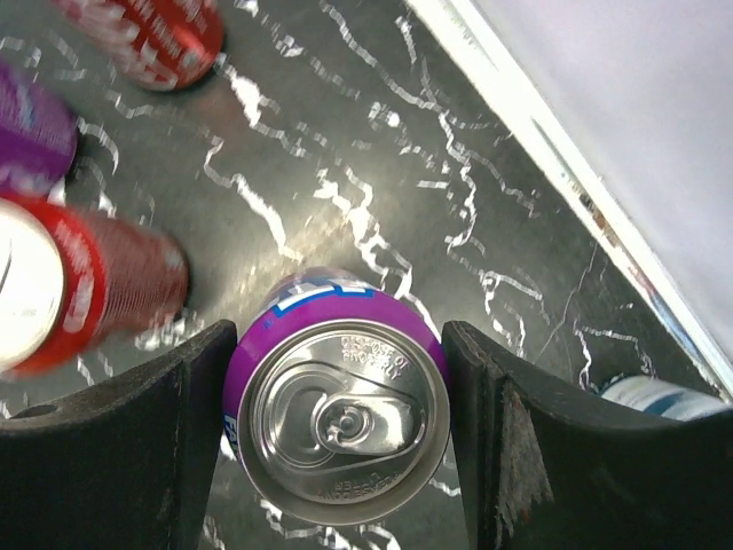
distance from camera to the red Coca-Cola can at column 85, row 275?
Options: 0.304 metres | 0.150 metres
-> 0.150 metres
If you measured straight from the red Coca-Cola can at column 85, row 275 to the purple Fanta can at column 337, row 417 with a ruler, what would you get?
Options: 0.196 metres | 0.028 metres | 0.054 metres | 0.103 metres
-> 0.103 metres
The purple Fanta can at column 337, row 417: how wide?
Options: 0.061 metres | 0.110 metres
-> 0.061 metres
